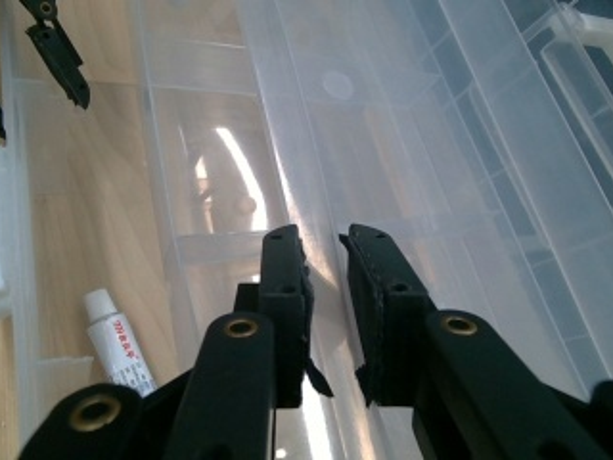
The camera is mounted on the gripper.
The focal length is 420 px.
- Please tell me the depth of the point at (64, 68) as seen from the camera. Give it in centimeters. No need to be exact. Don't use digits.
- twenty centimetres
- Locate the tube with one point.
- (117, 345)
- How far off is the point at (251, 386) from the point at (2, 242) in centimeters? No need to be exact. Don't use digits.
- fourteen centimetres
